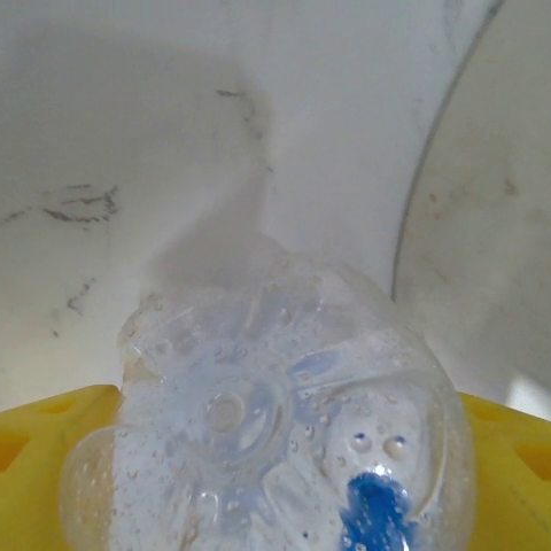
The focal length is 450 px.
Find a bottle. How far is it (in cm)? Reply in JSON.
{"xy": [289, 419], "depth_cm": 7.0}
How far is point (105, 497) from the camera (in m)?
0.068
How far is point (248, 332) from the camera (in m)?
0.080
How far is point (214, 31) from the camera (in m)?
0.084
